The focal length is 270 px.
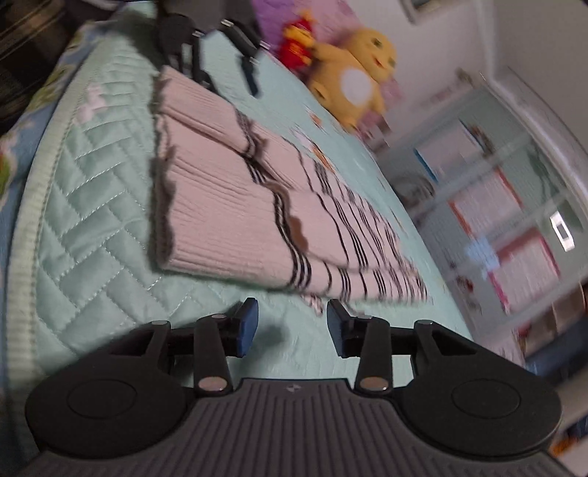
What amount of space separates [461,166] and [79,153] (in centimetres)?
270.2

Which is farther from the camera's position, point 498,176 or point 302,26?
point 498,176

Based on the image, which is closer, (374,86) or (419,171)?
(374,86)

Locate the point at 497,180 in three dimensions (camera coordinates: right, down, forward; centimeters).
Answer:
(181.3, -53.4, 193.8)

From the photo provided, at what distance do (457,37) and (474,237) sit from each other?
1727 millimetres

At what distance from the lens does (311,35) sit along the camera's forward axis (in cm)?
107.1

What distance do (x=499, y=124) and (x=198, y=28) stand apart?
2824mm

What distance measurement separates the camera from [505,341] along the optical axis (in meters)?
1.68

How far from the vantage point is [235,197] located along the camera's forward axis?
181 millimetres

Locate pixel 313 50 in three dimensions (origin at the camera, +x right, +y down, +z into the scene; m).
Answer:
(0.092, -0.969, 1.155)

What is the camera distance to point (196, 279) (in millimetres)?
142

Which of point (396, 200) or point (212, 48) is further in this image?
point (396, 200)

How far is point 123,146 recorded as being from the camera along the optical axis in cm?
14.2

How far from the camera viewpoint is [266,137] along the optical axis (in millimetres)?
279

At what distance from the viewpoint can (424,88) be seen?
1.94m

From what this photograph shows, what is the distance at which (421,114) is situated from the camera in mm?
2236

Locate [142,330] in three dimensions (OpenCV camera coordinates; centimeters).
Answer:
(-5.2, 3.1, 8.1)

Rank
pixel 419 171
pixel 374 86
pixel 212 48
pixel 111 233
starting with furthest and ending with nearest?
pixel 419 171 > pixel 374 86 > pixel 212 48 > pixel 111 233

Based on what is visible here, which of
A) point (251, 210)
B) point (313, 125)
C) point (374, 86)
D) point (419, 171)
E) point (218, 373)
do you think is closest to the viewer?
point (218, 373)

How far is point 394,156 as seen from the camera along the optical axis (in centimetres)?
255.1

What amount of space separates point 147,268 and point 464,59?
2738 millimetres

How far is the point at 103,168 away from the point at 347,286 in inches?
8.49

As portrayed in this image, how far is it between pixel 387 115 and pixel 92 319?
2.52m
